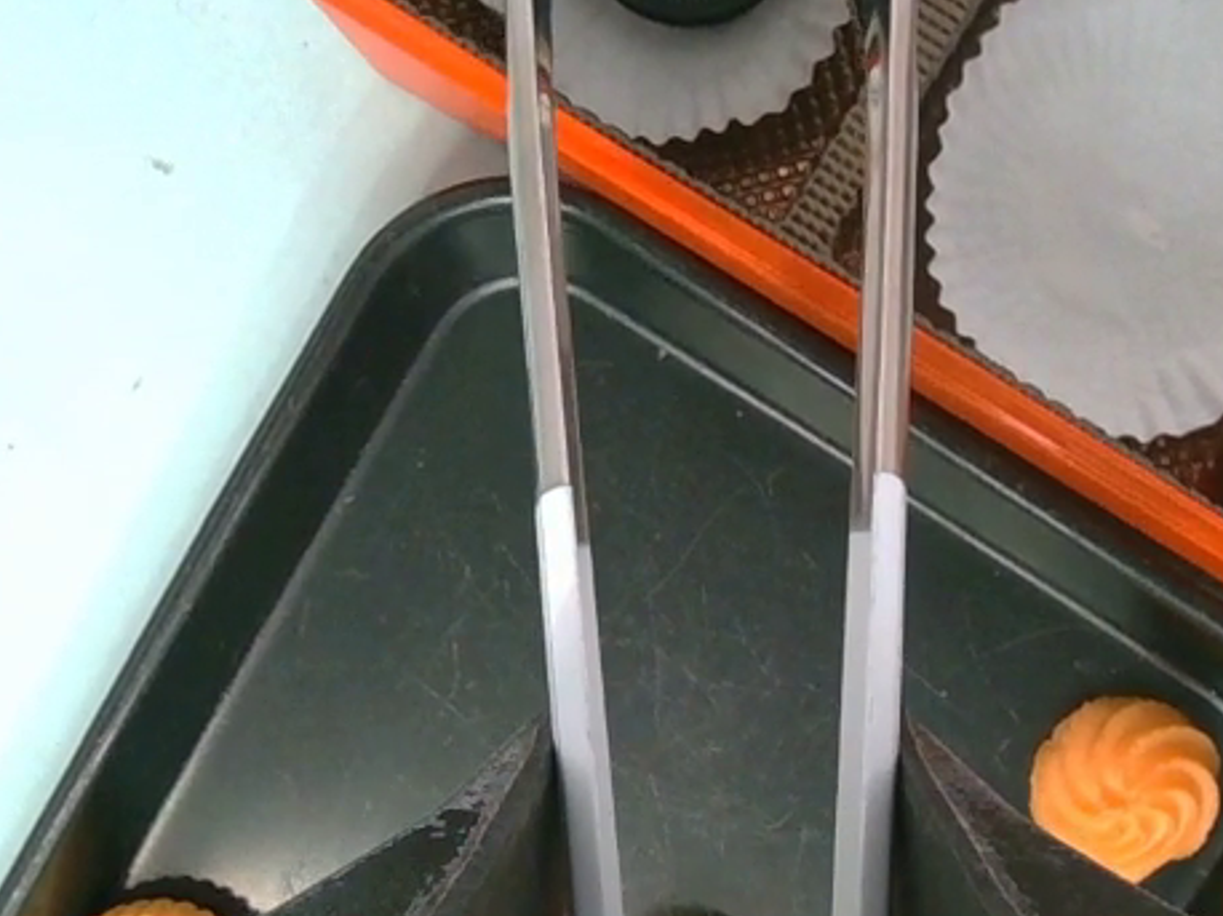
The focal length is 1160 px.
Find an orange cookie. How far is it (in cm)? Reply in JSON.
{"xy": [1125, 773], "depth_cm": 24.9}
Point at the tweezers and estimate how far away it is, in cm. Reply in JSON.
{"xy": [535, 132], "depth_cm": 14.4}
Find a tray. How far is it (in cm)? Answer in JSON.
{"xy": [332, 682], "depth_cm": 25.7}
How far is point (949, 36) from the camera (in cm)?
20.8
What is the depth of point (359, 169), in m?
0.242
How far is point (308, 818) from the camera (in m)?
0.262
